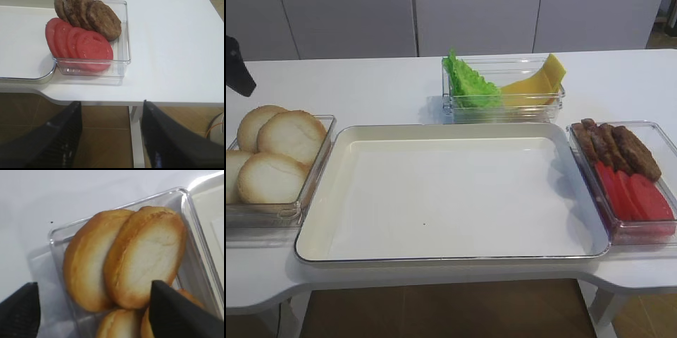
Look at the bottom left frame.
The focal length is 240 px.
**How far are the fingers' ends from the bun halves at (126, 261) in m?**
0.075 m.

